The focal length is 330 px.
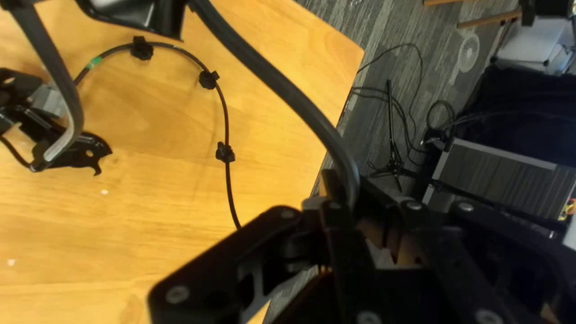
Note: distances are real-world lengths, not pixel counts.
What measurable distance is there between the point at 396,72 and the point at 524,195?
931 millimetres

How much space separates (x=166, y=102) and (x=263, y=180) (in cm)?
17.1

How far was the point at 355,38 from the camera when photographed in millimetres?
1551

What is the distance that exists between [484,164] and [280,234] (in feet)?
7.068

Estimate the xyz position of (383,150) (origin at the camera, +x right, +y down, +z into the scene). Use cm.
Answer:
(56.6, -7.5, 200.3)

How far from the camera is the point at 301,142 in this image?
18.87 inches

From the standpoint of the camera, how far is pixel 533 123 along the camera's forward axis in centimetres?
200.9

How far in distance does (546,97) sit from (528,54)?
1.276 ft

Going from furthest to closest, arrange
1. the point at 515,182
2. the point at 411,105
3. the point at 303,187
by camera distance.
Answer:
1. the point at 411,105
2. the point at 515,182
3. the point at 303,187

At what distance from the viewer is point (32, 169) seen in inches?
11.72

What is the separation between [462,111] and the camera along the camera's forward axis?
2370 mm

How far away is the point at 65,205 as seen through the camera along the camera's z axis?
0.330 meters

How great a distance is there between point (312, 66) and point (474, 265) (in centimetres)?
39.5

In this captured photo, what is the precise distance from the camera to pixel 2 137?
0.280 metres

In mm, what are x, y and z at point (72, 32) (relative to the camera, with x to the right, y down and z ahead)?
(-189, -114, 287)

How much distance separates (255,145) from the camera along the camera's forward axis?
43.6 cm

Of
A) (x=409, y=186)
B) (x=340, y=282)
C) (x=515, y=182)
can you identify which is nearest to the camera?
(x=340, y=282)

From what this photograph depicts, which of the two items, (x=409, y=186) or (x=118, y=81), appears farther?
(x=409, y=186)

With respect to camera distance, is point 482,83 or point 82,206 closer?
point 82,206

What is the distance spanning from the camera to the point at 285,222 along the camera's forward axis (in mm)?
114

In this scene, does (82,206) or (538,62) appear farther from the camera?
(538,62)

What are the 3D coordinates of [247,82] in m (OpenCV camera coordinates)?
(-0.051, -0.098, 0.399)

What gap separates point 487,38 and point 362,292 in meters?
2.695
